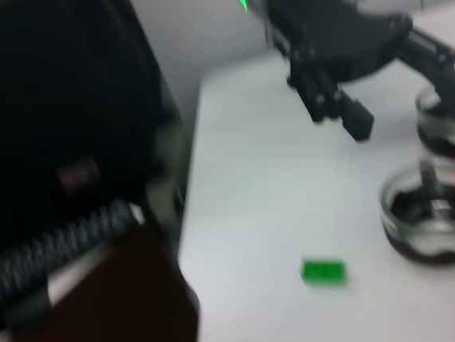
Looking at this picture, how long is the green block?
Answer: 3.4 cm end to end.
